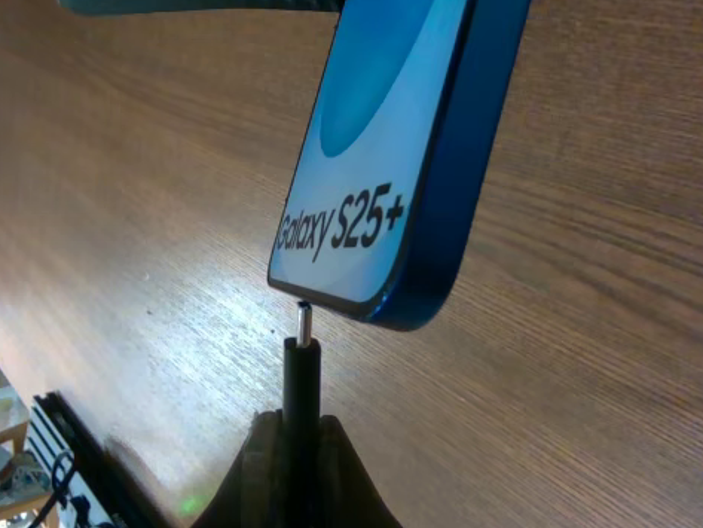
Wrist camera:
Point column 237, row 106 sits 31.4cm from the camera.
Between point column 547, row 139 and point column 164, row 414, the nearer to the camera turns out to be point column 547, row 139.
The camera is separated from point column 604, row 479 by 20.6cm.
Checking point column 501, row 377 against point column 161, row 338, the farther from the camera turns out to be point column 161, row 338.
